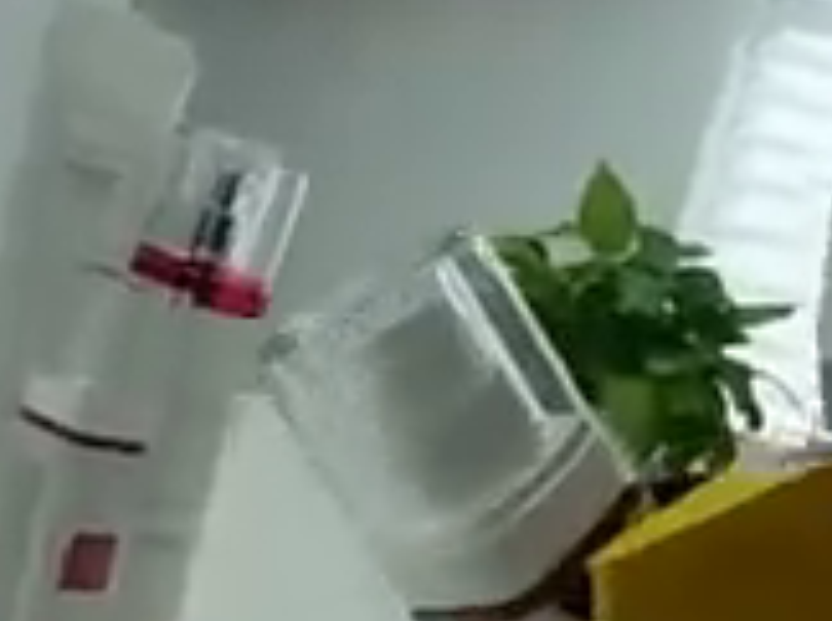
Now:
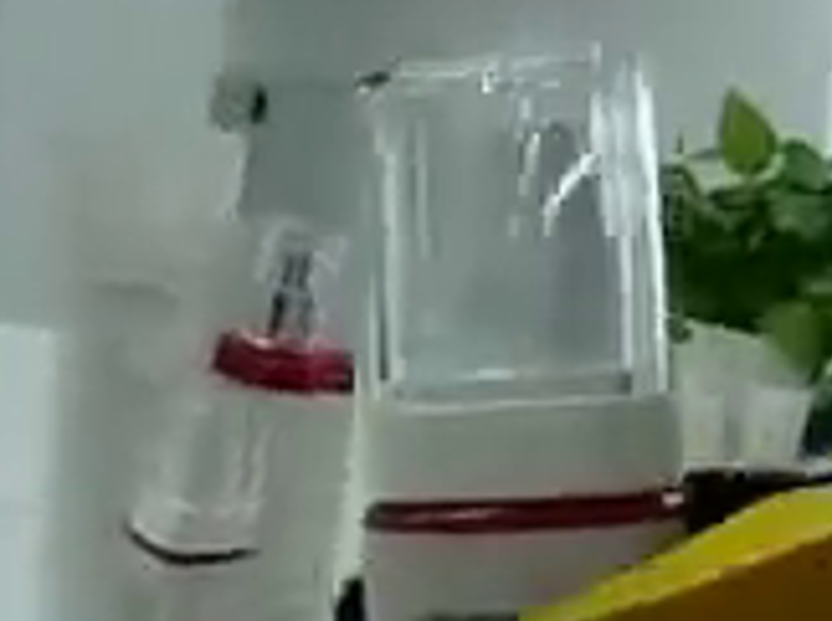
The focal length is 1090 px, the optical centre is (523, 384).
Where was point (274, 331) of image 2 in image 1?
[196, 244]
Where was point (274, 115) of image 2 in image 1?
hidden
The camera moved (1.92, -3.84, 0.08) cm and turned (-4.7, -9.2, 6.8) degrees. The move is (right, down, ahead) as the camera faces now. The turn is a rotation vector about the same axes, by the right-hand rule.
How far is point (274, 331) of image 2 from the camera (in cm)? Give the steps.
Same point in image 1: (196, 244)
Lens distortion: too large to triangulate
Estimated depth ~ 29.3 cm
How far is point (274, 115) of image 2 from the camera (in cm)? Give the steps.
Same point in image 1: hidden, so can't triangulate
Estimated depth ~ 365.6 cm
